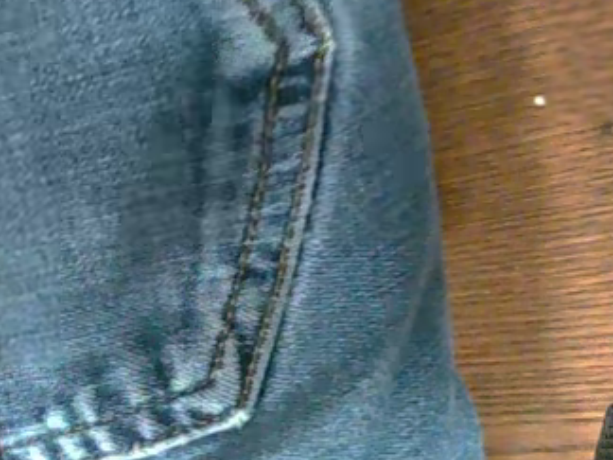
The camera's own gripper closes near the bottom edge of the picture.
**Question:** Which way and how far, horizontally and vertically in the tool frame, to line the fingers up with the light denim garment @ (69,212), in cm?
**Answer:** 4.0 centimeters to the left, 2.7 centimeters up

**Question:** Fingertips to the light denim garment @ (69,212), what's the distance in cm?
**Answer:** roughly 5.4 centimeters

